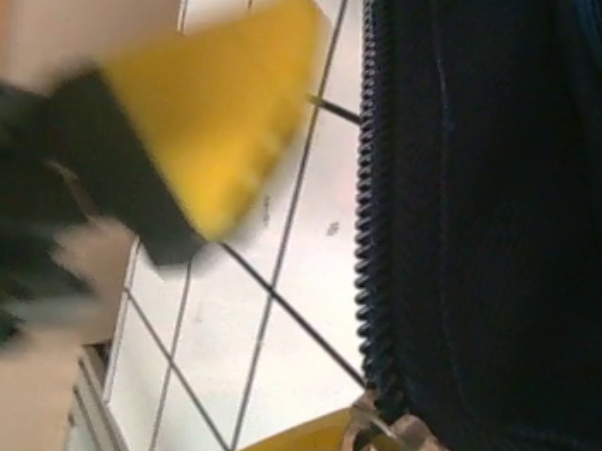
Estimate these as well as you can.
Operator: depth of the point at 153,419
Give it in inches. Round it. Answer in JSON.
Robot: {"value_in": 19}
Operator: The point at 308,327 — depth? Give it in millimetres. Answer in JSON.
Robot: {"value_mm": 324}
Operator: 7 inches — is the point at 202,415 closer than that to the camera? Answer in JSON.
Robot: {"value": false}
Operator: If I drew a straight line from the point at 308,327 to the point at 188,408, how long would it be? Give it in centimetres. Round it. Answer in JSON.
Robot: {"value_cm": 15}
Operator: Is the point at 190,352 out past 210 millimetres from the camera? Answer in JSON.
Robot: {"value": true}
